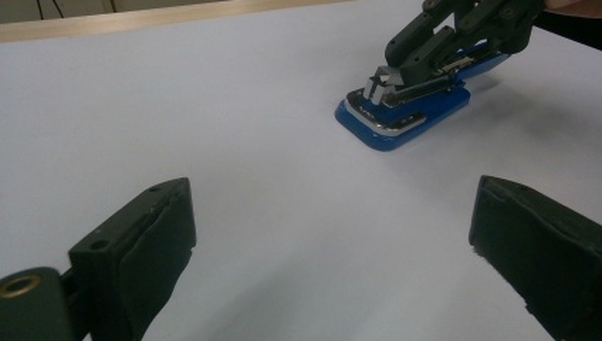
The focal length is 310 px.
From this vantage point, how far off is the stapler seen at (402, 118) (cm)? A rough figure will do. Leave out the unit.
23

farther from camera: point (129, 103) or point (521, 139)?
point (521, 139)

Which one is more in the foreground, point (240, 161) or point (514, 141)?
point (240, 161)

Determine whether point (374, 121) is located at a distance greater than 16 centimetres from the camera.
Yes.

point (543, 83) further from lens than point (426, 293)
Yes.

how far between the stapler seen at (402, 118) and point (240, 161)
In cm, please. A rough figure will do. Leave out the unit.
12

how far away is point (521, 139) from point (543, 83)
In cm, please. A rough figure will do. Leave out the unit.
14

